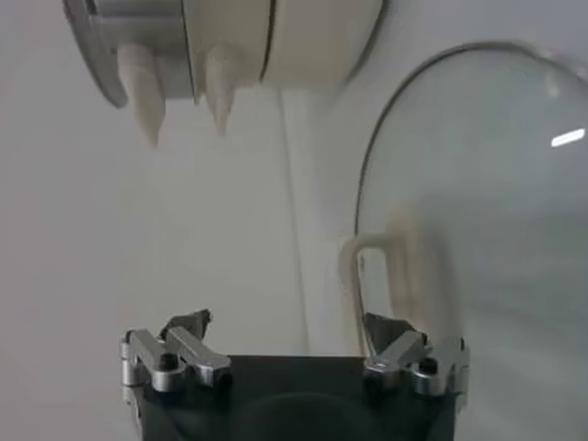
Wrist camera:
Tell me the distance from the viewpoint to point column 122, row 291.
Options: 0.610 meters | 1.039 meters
0.610 meters
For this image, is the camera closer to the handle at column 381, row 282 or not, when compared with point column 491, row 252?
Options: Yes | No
No
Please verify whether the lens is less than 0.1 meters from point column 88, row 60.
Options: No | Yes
No
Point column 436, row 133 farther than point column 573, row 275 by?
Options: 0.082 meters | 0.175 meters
0.082 meters
